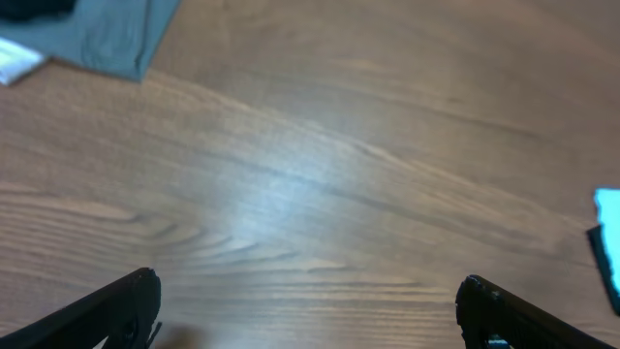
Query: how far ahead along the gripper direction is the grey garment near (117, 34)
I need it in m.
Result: 0.282
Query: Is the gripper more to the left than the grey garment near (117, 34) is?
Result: no
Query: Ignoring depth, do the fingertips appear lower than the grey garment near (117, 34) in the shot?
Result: yes
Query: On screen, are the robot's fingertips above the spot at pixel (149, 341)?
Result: yes
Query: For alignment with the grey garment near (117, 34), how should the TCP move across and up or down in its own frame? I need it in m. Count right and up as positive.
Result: [-0.200, 0.061]
